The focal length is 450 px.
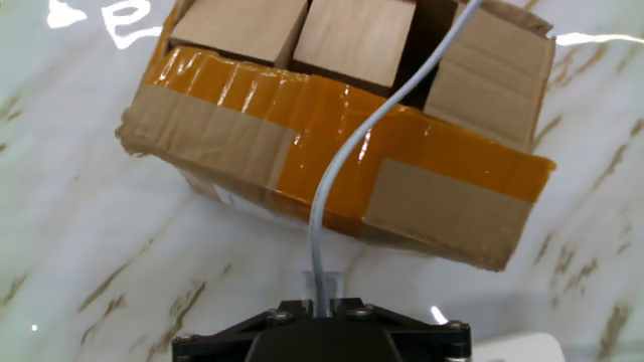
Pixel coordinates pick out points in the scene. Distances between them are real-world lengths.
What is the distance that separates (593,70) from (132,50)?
405mm

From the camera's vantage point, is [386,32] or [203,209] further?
[203,209]

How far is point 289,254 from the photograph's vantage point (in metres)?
0.356

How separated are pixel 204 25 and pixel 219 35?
0.012m

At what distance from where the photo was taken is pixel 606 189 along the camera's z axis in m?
0.379

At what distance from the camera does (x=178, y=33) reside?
9.71 inches

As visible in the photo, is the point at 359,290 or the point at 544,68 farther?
the point at 359,290

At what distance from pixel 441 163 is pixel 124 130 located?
6.22 inches

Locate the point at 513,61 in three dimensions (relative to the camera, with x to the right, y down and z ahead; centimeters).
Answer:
(10.0, -6.7, 24.3)

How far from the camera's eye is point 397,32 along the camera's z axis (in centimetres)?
26.8

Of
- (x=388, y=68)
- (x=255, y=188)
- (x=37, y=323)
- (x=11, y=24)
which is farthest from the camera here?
(x=11, y=24)

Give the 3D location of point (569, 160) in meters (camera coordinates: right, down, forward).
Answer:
(0.204, -0.023, 0.384)

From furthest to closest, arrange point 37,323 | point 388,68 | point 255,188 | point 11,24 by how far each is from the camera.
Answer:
point 11,24 > point 37,323 > point 388,68 > point 255,188

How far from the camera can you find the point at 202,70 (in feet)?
0.782

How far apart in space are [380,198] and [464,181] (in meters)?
0.040

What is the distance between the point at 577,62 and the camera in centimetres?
40.7

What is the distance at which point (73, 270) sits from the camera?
34.7 centimetres

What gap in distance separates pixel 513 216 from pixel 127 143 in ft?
0.630

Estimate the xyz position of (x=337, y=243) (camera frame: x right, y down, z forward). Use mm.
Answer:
(9, 45, 360)

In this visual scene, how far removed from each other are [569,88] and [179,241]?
35.5 centimetres

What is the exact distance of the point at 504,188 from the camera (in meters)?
0.215

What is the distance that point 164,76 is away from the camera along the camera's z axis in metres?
0.239
